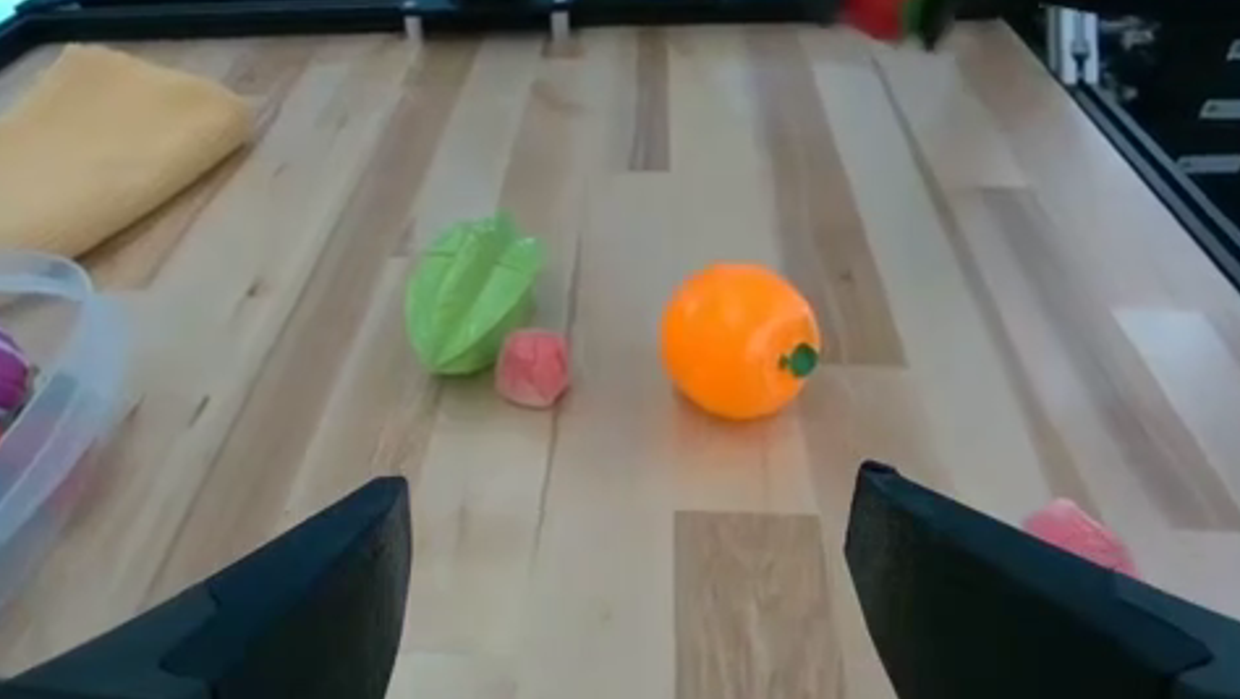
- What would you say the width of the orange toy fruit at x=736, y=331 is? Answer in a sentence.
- In reality, the orange toy fruit at x=736, y=331 is 5.5 centimeters wide.
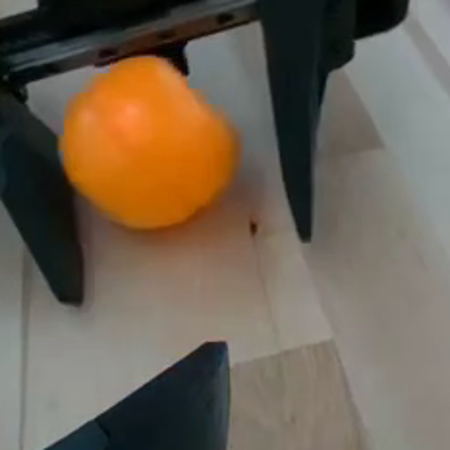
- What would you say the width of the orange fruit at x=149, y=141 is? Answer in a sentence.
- In reality, the orange fruit at x=149, y=141 is 4.9 centimeters wide.
